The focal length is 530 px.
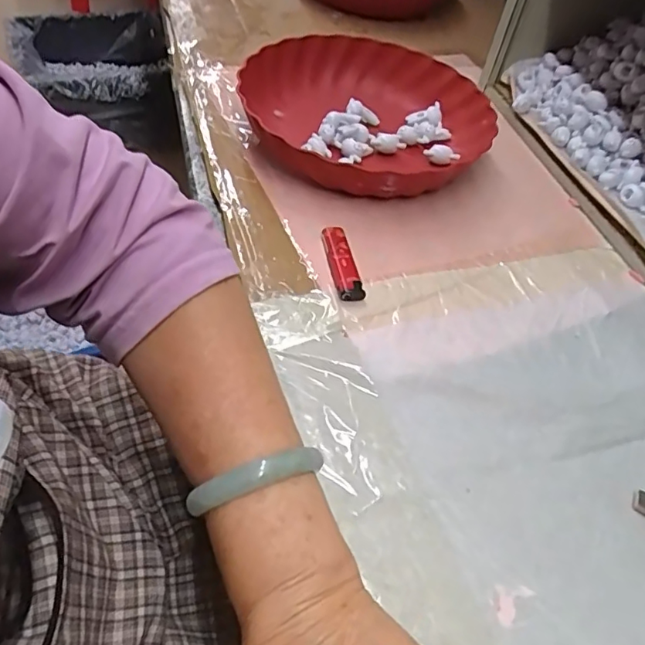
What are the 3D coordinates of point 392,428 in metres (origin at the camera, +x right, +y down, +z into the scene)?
(0.043, 0.065, 0.328)

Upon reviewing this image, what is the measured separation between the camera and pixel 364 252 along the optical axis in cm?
43.1

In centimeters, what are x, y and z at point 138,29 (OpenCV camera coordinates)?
(-69.4, -110.5, 201.6)

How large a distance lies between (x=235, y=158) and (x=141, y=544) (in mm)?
342

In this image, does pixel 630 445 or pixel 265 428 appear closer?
pixel 265 428

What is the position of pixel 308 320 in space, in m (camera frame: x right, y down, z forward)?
(-0.010, -0.002, 0.380)

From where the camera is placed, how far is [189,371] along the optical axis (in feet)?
0.82

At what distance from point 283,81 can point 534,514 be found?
501mm

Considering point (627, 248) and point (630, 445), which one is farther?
point (627, 248)

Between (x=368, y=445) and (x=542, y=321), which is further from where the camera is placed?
(x=542, y=321)

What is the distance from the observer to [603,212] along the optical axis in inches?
20.36

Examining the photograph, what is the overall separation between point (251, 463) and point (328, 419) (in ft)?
0.32

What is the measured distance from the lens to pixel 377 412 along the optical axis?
33.4 cm

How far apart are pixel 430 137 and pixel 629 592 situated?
0.44 metres

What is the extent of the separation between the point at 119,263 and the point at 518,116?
0.52 metres

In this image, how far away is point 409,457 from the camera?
317 mm

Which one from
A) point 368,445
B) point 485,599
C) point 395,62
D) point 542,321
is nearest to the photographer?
point 485,599

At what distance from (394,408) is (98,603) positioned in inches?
8.40

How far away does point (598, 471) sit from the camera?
0.33 meters

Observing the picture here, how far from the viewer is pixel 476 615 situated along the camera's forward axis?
265mm

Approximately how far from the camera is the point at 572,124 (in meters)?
0.58

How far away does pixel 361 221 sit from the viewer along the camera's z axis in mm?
466

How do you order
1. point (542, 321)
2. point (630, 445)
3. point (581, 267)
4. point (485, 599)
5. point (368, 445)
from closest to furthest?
point (485, 599)
point (368, 445)
point (630, 445)
point (542, 321)
point (581, 267)
